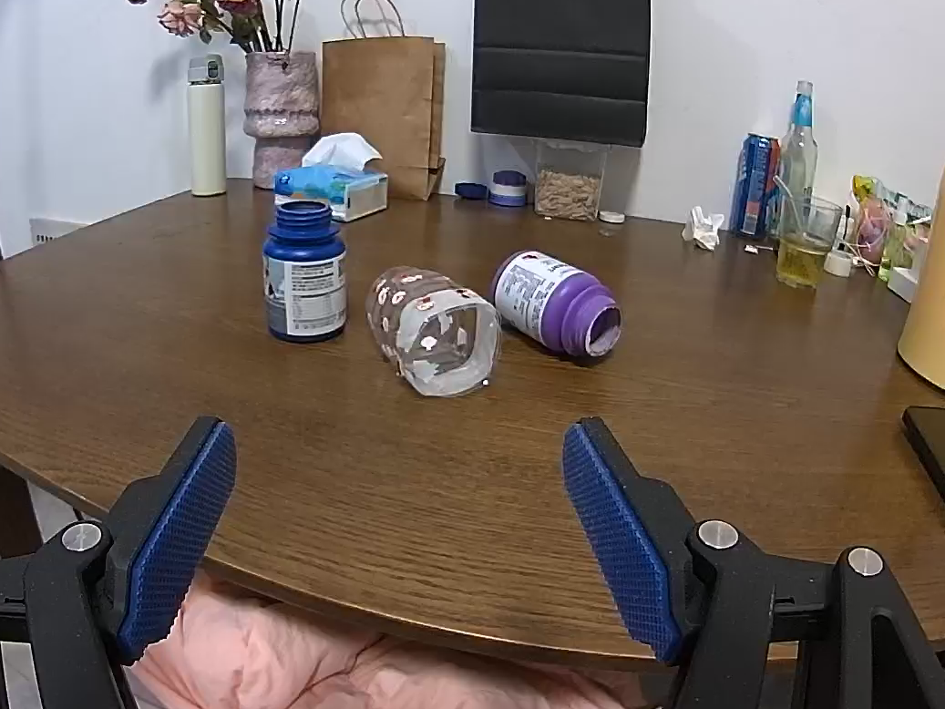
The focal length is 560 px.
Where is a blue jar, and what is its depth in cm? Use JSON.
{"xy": [304, 277], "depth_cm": 39.8}
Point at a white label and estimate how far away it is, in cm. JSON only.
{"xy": [522, 290], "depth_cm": 41.3}
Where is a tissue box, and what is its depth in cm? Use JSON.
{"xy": [354, 195], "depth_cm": 74.8}
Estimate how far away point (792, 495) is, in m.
0.24
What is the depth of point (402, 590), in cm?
20.8
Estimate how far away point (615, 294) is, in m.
0.53
